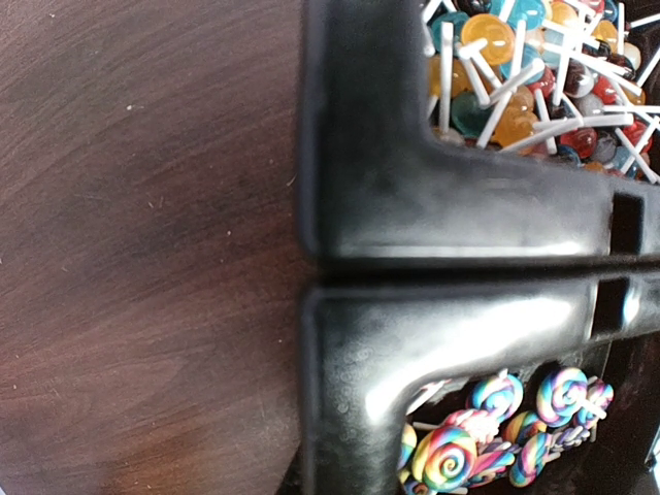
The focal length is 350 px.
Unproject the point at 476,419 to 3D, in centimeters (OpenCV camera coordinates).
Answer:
(5.2, 6.0, 11.4)

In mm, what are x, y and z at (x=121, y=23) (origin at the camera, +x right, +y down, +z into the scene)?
(-127, -137, 143)

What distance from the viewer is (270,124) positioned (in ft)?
0.53

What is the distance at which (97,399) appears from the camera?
6.40 inches

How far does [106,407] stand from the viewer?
16.4 centimetres

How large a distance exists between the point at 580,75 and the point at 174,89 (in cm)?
18.9

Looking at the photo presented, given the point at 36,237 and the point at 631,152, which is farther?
the point at 36,237

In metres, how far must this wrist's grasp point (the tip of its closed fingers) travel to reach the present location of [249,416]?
0.10

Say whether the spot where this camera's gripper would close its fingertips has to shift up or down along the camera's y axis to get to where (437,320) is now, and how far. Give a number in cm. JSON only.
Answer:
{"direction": "up", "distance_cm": 4.6}

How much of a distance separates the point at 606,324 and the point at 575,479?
0.443 ft

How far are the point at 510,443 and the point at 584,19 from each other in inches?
7.11

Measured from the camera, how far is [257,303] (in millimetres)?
169

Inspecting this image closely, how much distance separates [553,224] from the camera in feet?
0.14

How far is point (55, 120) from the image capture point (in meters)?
0.14

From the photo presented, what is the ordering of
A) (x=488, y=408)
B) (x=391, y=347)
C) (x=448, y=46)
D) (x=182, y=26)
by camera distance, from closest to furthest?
(x=391, y=347) < (x=448, y=46) < (x=488, y=408) < (x=182, y=26)

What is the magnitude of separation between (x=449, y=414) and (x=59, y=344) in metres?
0.21

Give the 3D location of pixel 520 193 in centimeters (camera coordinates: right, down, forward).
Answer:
(2.3, -0.8, 4.0)

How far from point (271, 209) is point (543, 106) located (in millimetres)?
128

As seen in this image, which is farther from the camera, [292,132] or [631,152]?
[292,132]

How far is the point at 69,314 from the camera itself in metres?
0.16

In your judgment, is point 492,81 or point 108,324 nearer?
point 492,81

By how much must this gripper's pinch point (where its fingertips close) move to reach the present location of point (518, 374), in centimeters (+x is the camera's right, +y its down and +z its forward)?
(7.2, -0.5, 3.0)

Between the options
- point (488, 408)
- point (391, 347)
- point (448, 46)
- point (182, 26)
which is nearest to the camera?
point (391, 347)

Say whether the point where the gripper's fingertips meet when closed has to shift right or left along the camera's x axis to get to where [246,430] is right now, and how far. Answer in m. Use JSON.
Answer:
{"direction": "left", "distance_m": 0.053}

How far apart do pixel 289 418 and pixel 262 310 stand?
6.4 centimetres

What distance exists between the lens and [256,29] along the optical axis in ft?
0.51

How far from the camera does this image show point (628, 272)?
4.5 centimetres
